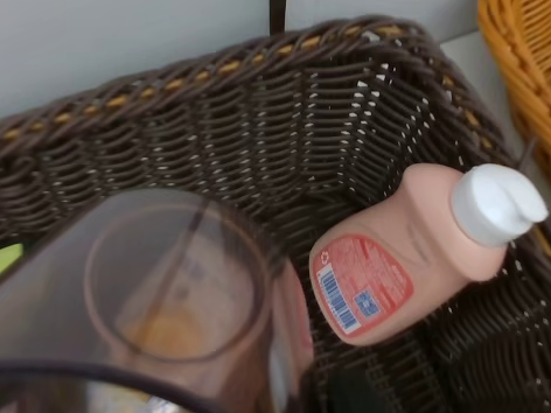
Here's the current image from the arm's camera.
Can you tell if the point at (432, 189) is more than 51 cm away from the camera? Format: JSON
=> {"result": false}
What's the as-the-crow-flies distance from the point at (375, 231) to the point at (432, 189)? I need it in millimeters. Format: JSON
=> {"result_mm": 38}
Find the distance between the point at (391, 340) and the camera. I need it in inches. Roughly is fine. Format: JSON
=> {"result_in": 14}
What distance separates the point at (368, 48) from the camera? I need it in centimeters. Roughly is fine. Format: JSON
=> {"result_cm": 33}
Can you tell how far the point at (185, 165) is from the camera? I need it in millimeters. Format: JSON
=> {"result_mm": 358}
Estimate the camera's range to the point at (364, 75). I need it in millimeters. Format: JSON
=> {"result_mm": 346}
